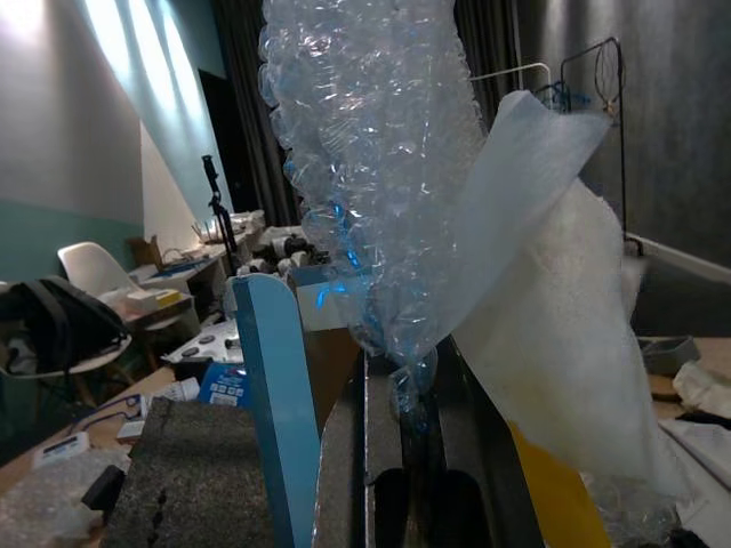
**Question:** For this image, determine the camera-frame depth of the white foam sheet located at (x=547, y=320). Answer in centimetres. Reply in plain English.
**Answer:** The white foam sheet located at (x=547, y=320) appears at a camera distance of 10.7 centimetres.

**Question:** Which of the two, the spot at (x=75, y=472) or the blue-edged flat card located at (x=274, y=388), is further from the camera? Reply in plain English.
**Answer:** Of the two, the spot at (x=75, y=472) and the blue-edged flat card located at (x=274, y=388), the farther is the spot at (x=75, y=472).

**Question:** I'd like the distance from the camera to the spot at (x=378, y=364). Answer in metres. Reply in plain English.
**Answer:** In this image, the depth of the spot at (x=378, y=364) is roughly 0.081 metres.

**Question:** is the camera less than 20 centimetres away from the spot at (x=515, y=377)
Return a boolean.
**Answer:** True

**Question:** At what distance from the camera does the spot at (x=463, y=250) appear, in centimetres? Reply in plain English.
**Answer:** The spot at (x=463, y=250) is at a depth of 8.7 centimetres.

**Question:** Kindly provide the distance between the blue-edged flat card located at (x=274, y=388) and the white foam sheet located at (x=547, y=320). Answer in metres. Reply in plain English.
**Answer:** The straight-line distance between the blue-edged flat card located at (x=274, y=388) and the white foam sheet located at (x=547, y=320) is 0.067 metres.

